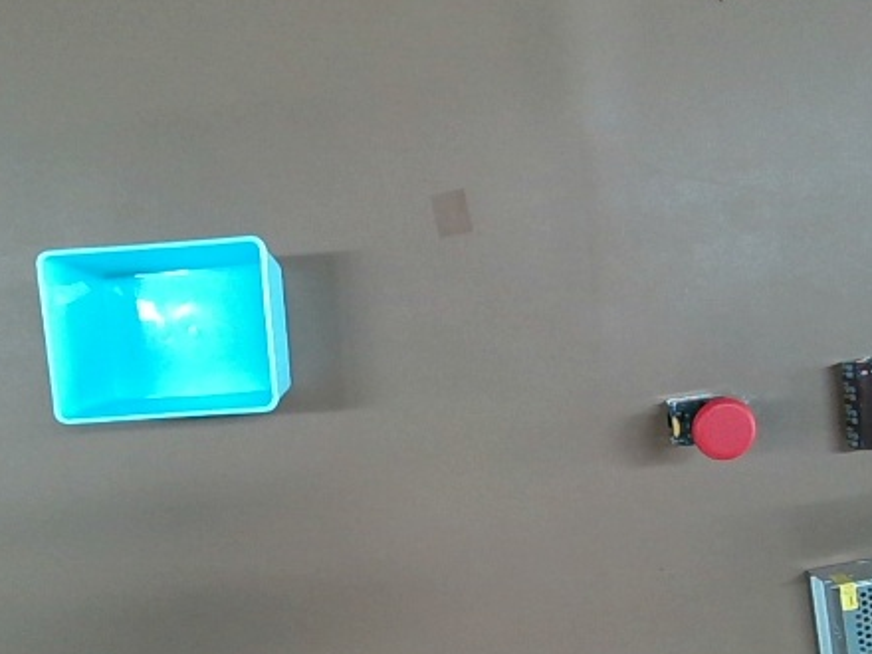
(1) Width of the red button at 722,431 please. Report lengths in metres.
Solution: about 0.039 metres
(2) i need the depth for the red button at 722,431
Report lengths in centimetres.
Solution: about 47.0 centimetres
